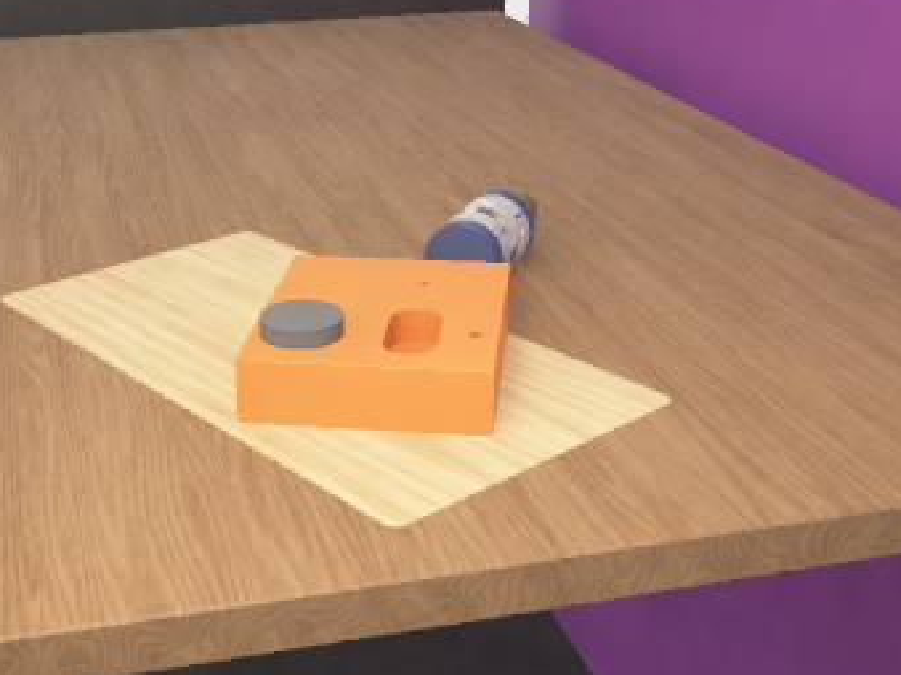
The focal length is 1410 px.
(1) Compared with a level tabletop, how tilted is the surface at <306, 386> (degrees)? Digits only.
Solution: 90
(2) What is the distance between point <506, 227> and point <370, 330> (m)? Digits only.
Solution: 0.192
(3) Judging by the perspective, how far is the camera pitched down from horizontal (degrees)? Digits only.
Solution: 23
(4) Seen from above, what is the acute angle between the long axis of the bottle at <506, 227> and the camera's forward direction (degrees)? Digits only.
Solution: 20
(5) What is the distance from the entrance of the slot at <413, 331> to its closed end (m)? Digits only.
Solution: 0.019
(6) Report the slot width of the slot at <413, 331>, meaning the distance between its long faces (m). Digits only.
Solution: 0.030
